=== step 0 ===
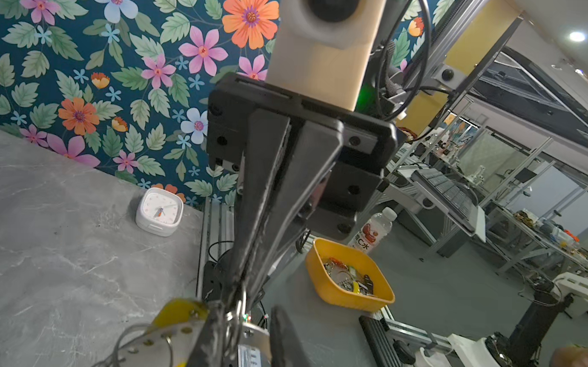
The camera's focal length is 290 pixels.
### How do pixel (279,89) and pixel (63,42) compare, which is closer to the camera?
Pixel (279,89)

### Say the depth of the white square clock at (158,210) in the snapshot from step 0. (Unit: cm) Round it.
Approx. 58 cm

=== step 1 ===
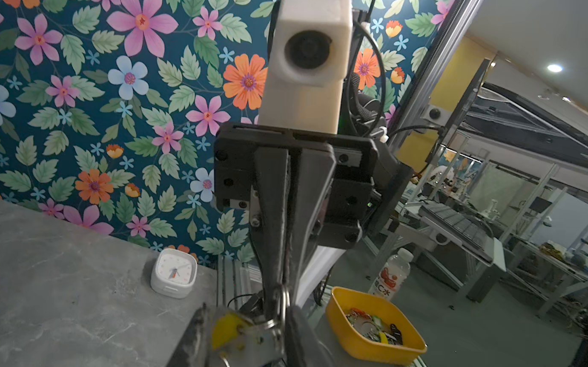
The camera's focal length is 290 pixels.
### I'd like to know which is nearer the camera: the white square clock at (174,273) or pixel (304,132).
Pixel (304,132)

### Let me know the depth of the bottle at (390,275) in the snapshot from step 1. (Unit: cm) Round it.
Approx. 95 cm

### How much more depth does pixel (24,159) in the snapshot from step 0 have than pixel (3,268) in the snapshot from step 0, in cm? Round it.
Approx. 14 cm

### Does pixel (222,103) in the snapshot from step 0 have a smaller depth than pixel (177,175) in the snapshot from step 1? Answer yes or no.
Yes

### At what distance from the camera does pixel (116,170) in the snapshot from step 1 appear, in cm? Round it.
Approx. 65 cm

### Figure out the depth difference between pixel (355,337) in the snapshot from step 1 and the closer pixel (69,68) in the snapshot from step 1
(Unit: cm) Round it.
Approx. 17 cm

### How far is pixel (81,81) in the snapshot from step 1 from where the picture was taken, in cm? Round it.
Approx. 56 cm

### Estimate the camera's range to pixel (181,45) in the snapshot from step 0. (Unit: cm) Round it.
Approx. 57 cm

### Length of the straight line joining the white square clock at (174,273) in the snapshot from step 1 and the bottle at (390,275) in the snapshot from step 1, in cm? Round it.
Approx. 66 cm

